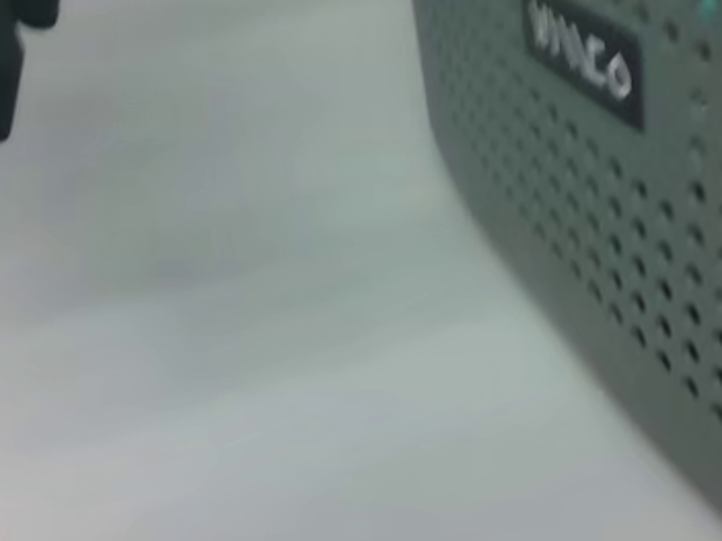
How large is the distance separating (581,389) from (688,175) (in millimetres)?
105

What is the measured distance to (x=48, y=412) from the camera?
356 millimetres

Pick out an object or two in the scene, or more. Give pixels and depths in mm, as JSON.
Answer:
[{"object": "bin wall", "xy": [712, 165], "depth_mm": 228}]

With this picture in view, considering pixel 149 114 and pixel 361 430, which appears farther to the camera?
pixel 149 114

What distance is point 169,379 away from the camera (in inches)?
14.11

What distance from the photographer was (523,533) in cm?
29.5

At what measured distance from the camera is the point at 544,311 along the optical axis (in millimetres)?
356

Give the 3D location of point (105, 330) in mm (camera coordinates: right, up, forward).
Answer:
(-78, -18, 382)

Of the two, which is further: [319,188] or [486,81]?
[319,188]

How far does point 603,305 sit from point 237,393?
10.8cm

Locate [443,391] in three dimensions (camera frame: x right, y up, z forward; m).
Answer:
(0.022, -0.033, 0.338)

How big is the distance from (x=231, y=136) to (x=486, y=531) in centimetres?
21.8

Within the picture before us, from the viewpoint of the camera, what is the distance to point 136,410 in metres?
0.350

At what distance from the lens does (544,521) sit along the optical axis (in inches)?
11.69

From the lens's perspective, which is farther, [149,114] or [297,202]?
[149,114]

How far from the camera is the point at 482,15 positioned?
12.37 inches

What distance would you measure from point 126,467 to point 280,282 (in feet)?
0.272

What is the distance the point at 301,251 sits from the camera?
0.400 metres
